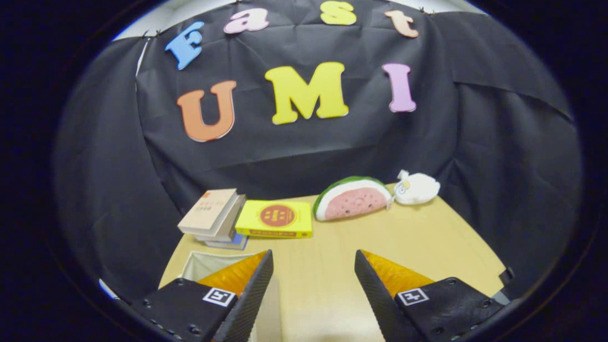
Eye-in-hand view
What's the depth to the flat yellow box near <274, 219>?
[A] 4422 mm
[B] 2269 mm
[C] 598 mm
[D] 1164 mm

C

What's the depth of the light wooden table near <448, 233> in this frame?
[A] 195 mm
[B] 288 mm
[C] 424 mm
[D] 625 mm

C

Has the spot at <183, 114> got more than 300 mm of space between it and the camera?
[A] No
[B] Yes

B

